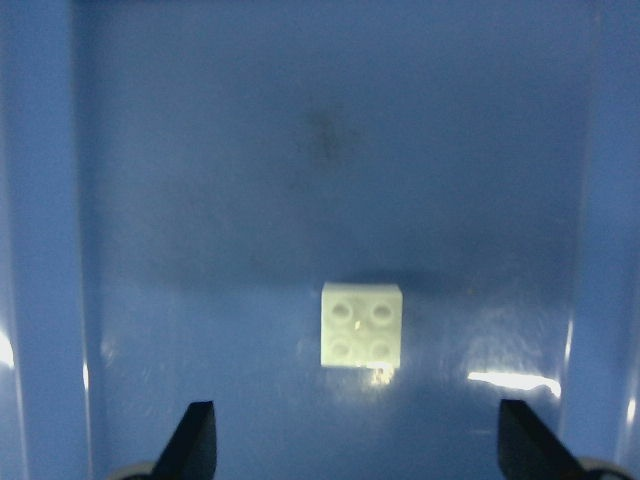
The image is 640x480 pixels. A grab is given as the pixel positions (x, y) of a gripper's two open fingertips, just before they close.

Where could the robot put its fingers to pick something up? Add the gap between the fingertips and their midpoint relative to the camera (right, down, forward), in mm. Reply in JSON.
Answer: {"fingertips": [[300, 318], [422, 321]], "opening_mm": 58, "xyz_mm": [18, 39, 222]}

